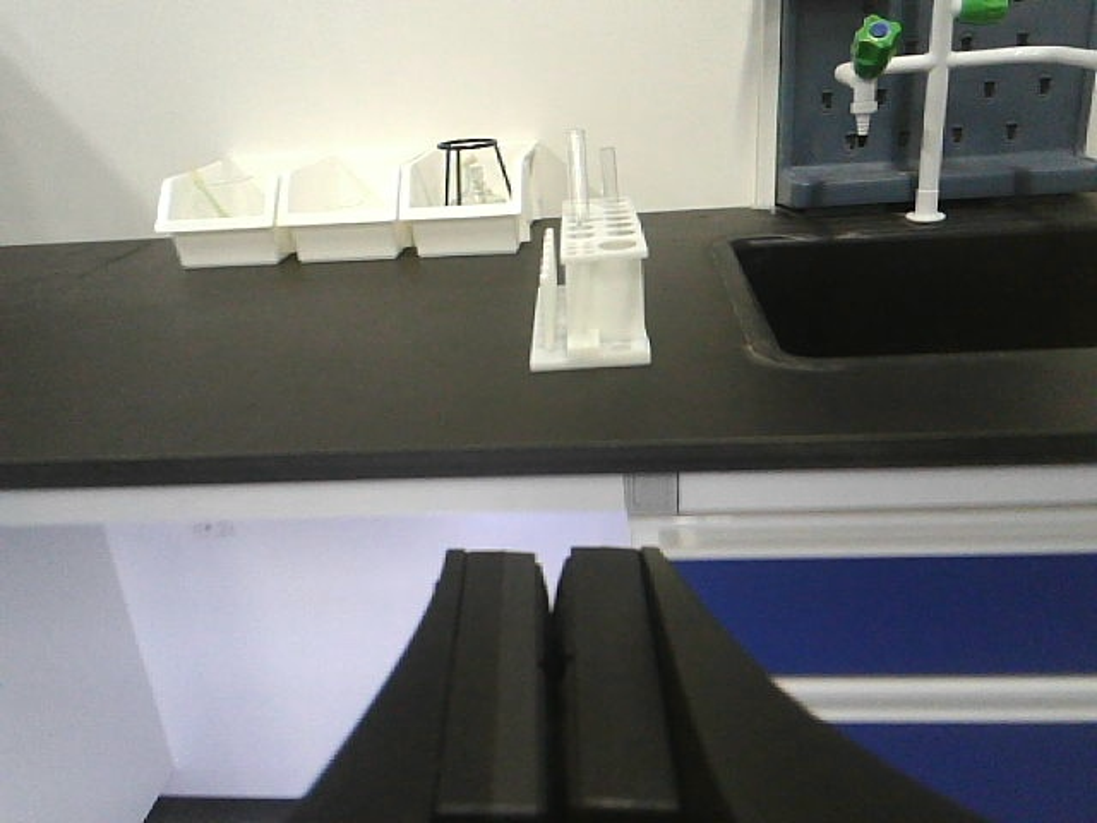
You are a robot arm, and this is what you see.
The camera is 26 cm above the work surface.
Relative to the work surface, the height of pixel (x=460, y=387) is 0 cm.
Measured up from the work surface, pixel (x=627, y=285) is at 6 cm.
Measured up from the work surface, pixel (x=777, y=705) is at 20 cm.
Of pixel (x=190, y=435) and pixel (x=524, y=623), pixel (x=190, y=435) is lower.
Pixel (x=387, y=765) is 20 cm above the work surface.
